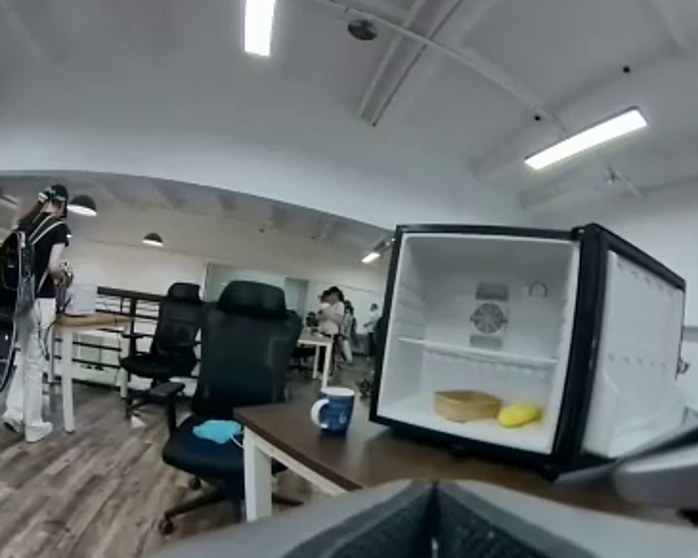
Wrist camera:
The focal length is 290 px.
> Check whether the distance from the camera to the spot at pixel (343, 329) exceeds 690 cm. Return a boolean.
False
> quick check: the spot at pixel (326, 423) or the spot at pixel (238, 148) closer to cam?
The spot at pixel (326, 423)
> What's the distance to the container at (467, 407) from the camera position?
About 54.7 cm
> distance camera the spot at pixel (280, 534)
About 6.0 cm
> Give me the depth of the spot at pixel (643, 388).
About 37.9 cm
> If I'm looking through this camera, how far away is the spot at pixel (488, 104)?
About 266.4 cm
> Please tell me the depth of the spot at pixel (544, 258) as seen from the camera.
About 55.5 cm
